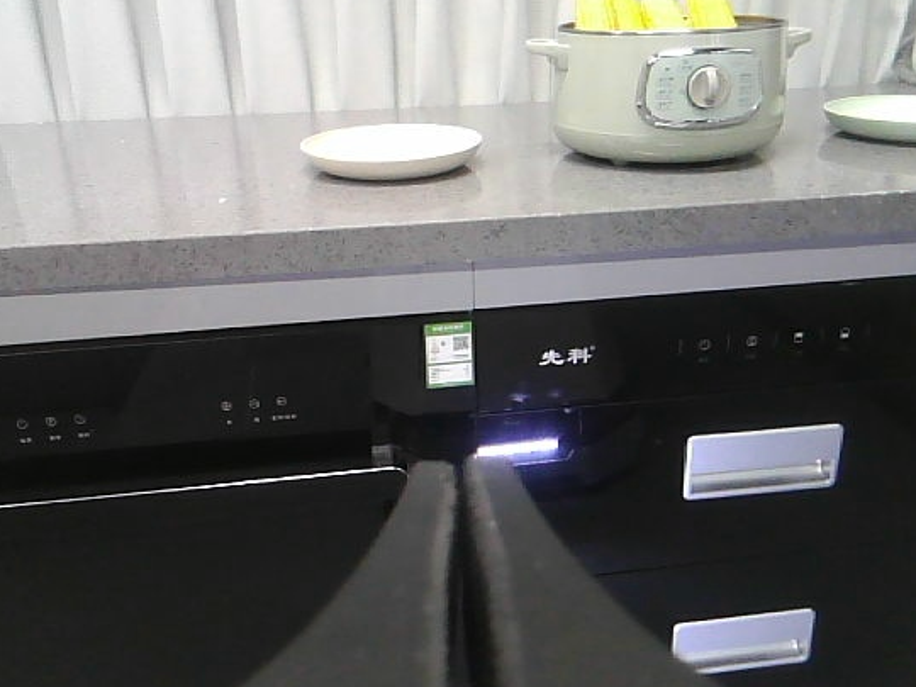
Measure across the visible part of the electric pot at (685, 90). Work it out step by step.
True size: about 23.1 cm
Edges: (555, 96), (784, 87)
Size in the image = sqrt((784 - 555)^2 + (96 - 87)^2) = 229 px
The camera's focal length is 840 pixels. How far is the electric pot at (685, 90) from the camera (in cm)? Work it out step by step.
Depth = focal length * true size / size in the image = 840 * 23.1 / 229 = 84.7 cm
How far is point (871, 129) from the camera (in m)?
0.936
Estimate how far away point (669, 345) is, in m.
0.799
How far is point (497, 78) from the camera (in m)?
1.348
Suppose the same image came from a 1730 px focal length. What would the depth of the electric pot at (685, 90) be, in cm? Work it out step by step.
Depth = focal length * true size / size in the image = 1730 * 23.1 / 229 = 174.5 cm
